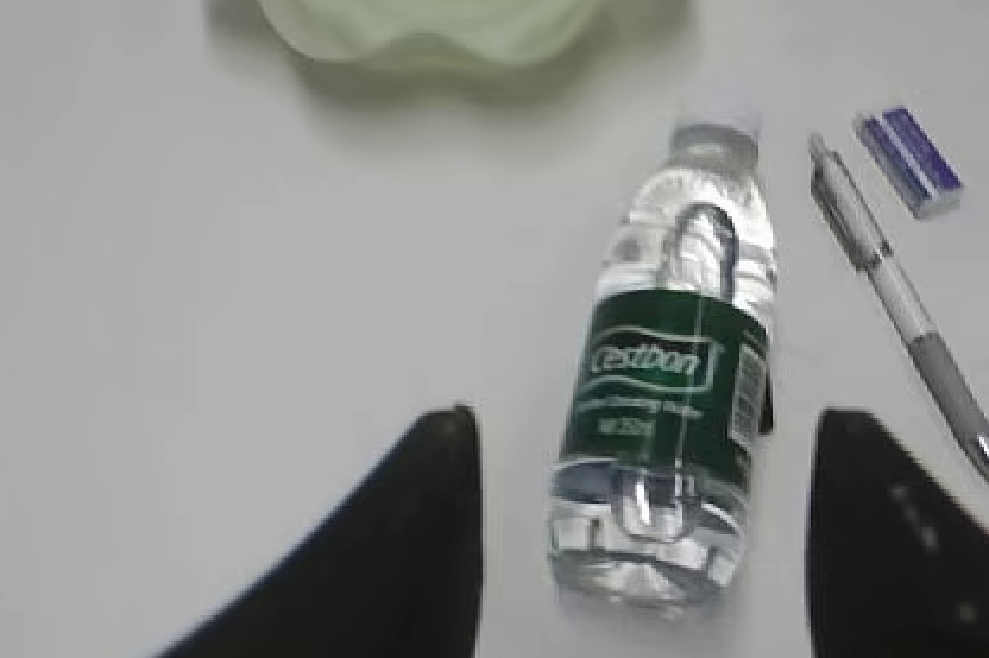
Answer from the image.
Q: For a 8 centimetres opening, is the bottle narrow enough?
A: yes
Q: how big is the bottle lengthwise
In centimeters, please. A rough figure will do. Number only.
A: 16
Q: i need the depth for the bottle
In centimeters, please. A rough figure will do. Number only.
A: 35
